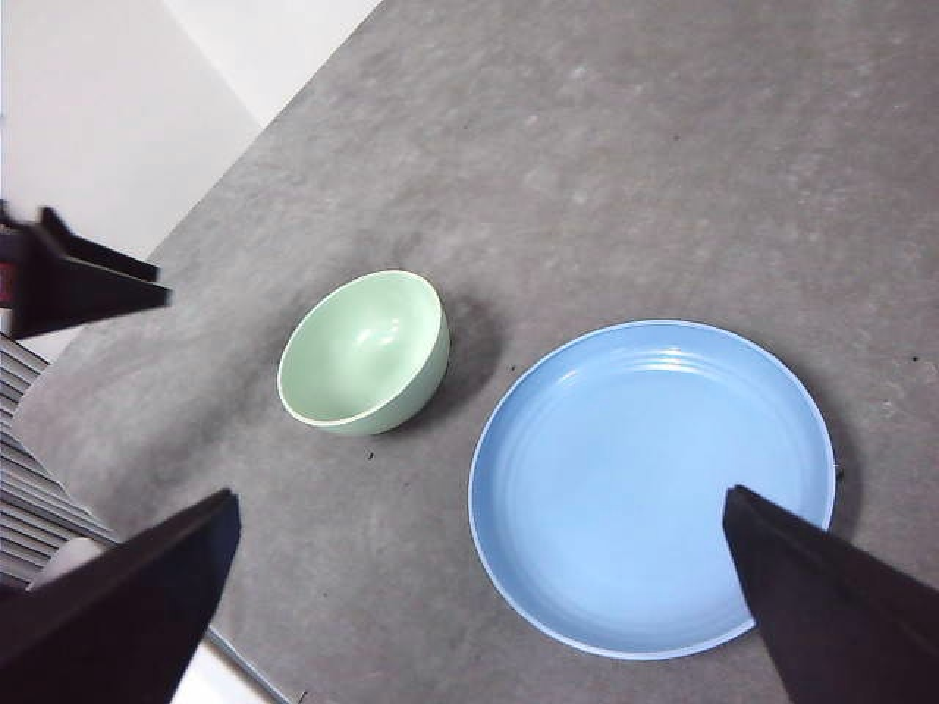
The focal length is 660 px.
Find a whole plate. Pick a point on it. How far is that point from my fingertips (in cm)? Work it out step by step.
Where the fingertips would meet: at (486, 509), depth: about 12.3 cm
Whole plate: at (653, 484), depth: about 37.7 cm
Ahead = object depth - fingertip depth = 37.7 - 12.3 = 25.4 cm
Right of the fingertips: about 9.7 cm
Down from the fingertips: about 4.7 cm
Straight-line distance = sqrt(ahead^2 + right^2 + down^2) = sqrt(25.4^2 + 9.7^2 + 4.7^2) = 27.6 cm
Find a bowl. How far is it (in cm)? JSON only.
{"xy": [364, 352], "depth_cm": 54.7}
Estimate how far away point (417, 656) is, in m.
0.382
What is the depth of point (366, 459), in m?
0.480
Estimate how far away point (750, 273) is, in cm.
43.6
